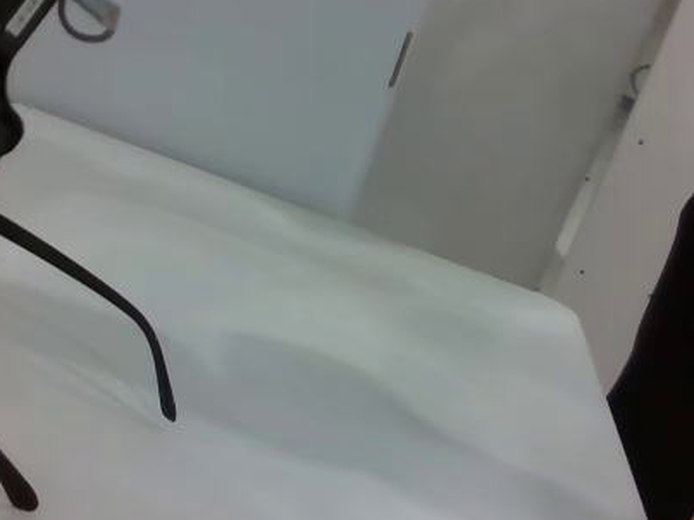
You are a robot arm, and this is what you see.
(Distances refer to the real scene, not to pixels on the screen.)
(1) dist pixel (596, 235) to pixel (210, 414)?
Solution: ~149.1 cm
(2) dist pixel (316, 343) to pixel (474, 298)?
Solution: ~22.1 cm
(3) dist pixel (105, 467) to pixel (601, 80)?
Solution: ~158.6 cm
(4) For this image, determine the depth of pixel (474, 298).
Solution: Approximately 75.7 cm.
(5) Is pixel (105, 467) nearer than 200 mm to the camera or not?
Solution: No
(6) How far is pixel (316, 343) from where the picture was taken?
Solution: I'd estimate 56.5 cm.
